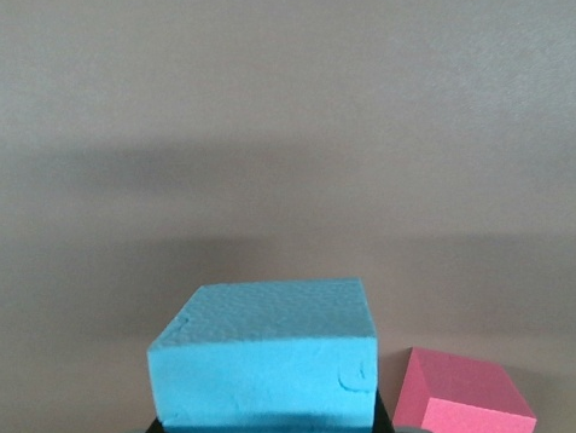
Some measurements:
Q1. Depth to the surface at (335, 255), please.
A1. Roughly 0.295 m.

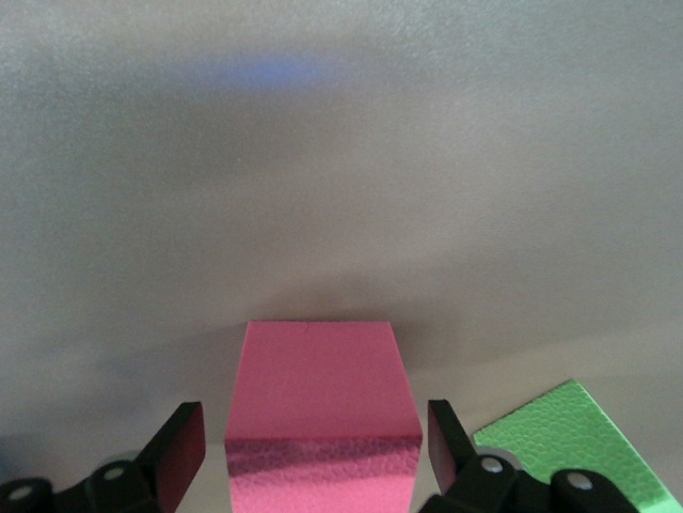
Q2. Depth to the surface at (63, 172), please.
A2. Roughly 0.135 m.

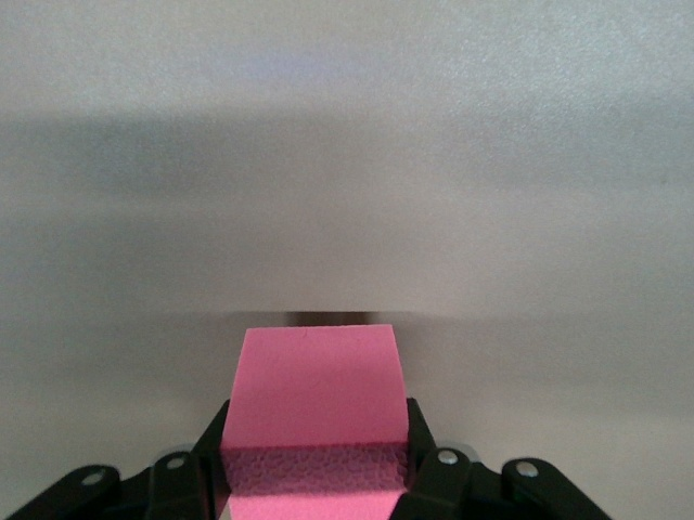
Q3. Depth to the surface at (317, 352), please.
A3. Roughly 0.154 m.

